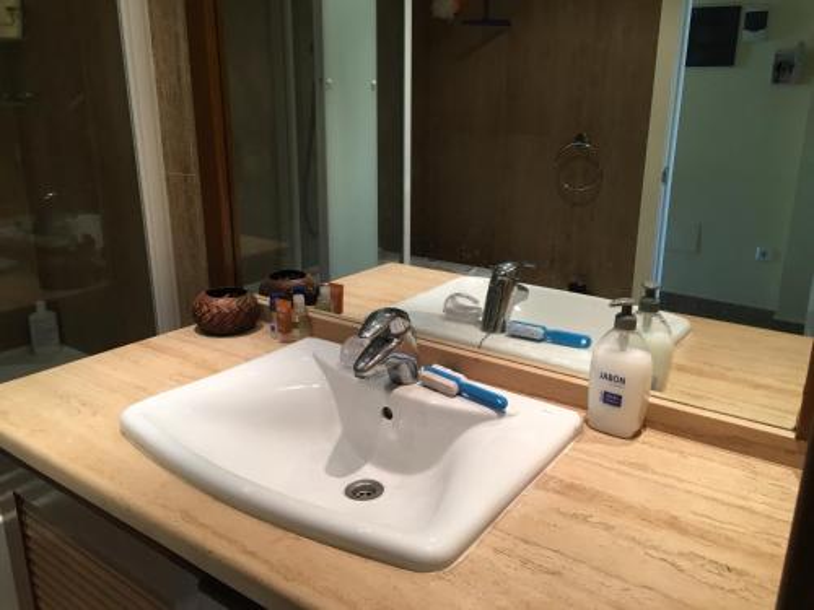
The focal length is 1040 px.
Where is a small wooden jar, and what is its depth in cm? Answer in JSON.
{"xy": [225, 311], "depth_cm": 175.8}
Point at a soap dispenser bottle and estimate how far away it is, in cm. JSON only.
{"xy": [619, 376], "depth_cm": 138.1}
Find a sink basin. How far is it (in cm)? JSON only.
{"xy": [342, 443], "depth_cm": 154.6}
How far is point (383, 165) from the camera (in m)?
1.73
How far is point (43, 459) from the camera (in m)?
1.36
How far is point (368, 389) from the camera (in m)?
1.53
